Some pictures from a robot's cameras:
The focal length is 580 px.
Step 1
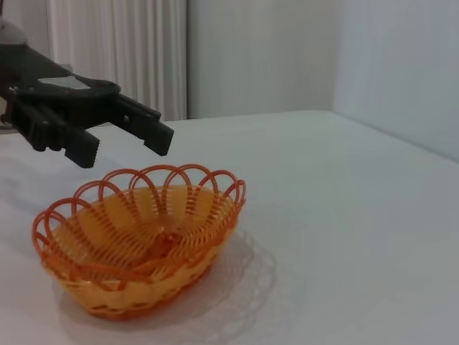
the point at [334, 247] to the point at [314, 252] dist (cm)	2
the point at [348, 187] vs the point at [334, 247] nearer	point at [334, 247]
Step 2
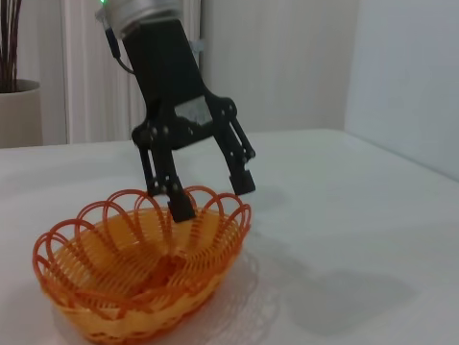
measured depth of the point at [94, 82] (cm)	165
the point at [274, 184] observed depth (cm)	59
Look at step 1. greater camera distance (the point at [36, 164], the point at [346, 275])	point at [36, 164]
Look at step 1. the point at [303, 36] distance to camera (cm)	116
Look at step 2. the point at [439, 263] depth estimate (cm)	44
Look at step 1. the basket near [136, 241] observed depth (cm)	40
